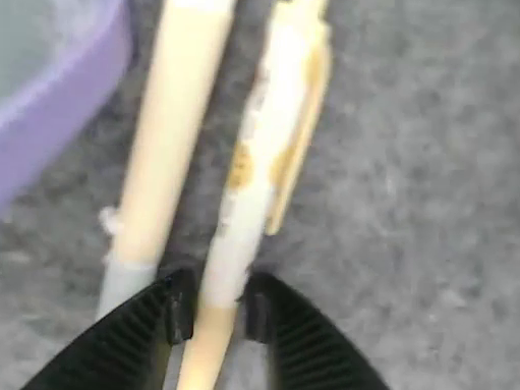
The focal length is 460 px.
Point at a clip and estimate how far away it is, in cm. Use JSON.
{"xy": [320, 62], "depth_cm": 9.2}
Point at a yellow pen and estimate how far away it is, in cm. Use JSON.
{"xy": [284, 104], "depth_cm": 9.5}
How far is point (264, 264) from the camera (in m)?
0.126
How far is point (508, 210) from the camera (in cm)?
11.2
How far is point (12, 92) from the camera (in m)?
0.104
